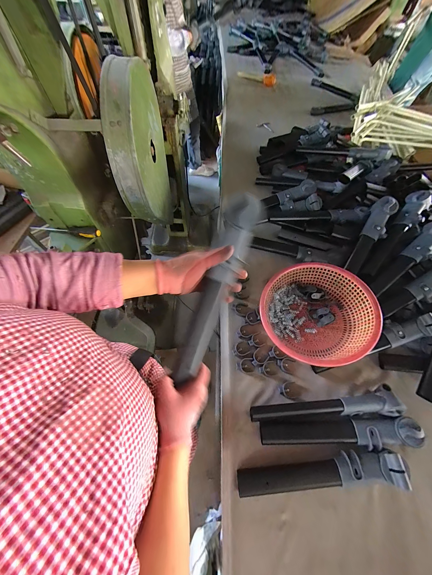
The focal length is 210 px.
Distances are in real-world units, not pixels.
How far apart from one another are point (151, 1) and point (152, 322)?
1355mm

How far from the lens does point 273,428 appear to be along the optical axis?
52.3cm

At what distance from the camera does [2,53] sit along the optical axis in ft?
1.312

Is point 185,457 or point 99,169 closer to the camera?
point 185,457

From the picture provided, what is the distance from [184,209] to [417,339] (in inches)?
55.39

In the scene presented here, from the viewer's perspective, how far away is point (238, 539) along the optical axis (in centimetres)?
43.9

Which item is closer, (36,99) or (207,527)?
(36,99)

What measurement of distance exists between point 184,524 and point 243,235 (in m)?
0.429

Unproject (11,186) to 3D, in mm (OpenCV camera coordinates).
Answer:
(-827, -407, 838)

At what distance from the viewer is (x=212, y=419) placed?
1.181m

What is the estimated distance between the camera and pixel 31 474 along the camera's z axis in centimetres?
14.3

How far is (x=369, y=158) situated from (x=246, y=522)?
1.321m

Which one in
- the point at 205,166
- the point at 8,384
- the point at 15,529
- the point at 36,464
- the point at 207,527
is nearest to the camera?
the point at 15,529

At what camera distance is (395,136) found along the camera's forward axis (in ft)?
3.692

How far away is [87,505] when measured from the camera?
0.152 m

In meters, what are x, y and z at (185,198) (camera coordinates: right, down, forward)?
(-0.211, -0.621, 1.443)

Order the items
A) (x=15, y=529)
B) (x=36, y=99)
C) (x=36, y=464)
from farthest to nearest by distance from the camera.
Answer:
(x=36, y=99) → (x=36, y=464) → (x=15, y=529)

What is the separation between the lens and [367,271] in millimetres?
687

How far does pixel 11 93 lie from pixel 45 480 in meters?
0.665

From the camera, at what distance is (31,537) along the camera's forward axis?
12.7cm

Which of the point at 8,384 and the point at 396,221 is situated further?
the point at 396,221

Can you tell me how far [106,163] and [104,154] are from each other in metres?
0.031

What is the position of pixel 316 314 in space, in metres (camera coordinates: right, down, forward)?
(0.309, 0.084, 0.641)
